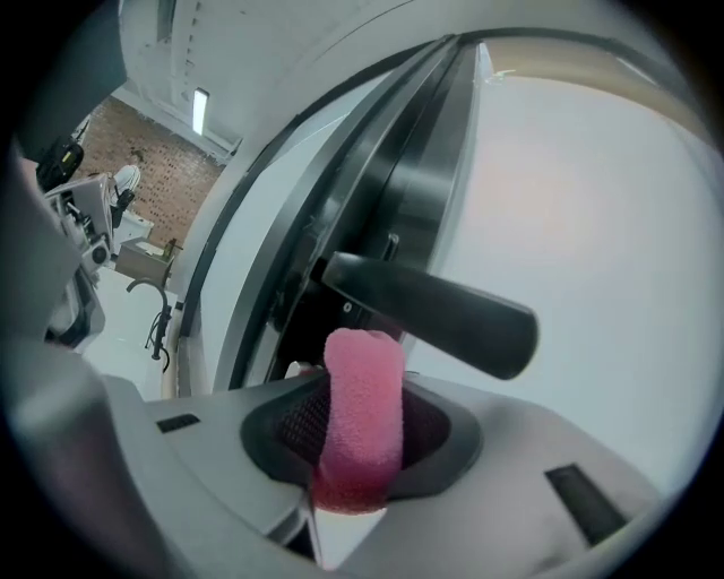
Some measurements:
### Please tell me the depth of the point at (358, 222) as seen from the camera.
14.9cm

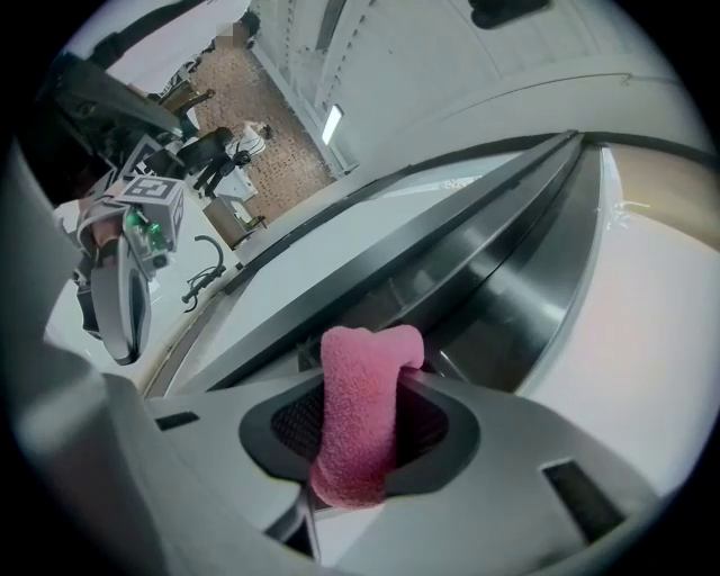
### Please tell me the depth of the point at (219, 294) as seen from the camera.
142.0cm

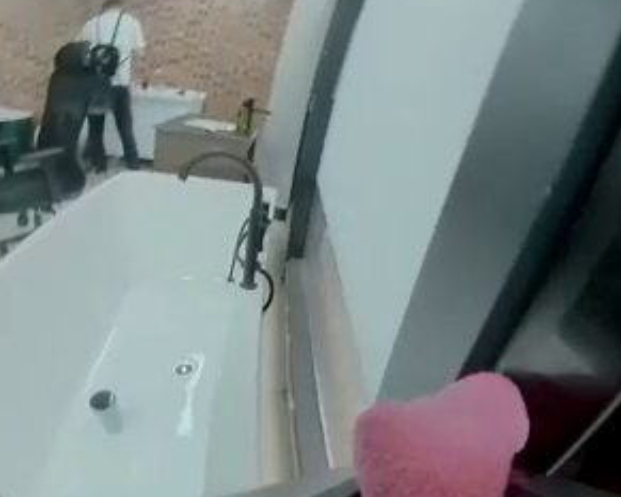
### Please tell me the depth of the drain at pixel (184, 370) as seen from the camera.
109.9cm

